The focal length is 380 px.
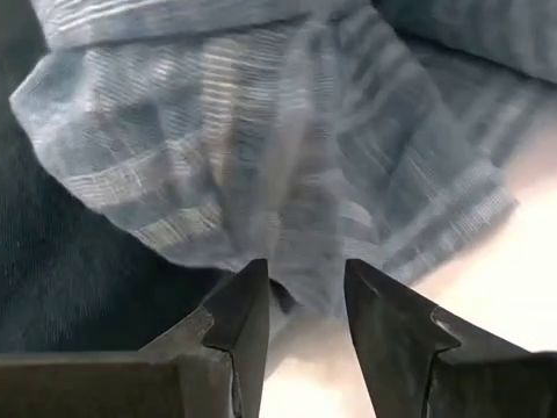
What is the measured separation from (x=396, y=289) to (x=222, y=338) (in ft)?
0.136

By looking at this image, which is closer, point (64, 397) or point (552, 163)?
point (64, 397)

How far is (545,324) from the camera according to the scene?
0.170 m

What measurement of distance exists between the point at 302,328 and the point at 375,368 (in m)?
0.114

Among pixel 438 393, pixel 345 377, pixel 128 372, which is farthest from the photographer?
pixel 345 377

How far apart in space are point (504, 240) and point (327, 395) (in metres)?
0.117

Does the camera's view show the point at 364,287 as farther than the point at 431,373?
Yes

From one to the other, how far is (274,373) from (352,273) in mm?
112

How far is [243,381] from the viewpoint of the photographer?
0.067 meters

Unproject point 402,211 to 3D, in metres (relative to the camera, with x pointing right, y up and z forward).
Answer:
(0.060, -0.001, 0.184)

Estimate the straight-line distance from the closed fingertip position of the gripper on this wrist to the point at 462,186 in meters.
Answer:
0.113

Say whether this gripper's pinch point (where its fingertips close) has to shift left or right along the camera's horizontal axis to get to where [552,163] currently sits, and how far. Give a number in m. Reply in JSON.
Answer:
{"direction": "right", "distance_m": 0.141}

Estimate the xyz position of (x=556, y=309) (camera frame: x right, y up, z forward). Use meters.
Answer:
(0.127, -0.046, 0.172)

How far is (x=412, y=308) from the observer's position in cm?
7.3

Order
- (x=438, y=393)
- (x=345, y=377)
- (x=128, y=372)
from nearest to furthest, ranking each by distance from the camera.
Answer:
(x=128, y=372) < (x=438, y=393) < (x=345, y=377)

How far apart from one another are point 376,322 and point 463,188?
0.417 feet

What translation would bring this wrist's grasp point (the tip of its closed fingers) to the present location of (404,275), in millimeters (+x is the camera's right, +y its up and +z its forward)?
(54, -13, 75)

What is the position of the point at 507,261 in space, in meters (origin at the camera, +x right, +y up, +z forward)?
(0.114, -0.026, 0.187)

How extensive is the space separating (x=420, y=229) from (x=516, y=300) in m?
0.055

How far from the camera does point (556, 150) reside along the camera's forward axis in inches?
8.20

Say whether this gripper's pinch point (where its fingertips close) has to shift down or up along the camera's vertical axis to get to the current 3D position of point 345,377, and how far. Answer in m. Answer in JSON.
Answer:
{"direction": "down", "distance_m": 0.060}

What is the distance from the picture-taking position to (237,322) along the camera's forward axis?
67 millimetres

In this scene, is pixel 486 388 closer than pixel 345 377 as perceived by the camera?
Yes

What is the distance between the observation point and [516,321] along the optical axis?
17.3 centimetres

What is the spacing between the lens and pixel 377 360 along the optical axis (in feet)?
0.266

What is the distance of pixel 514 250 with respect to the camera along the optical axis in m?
0.188

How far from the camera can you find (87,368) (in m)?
0.034
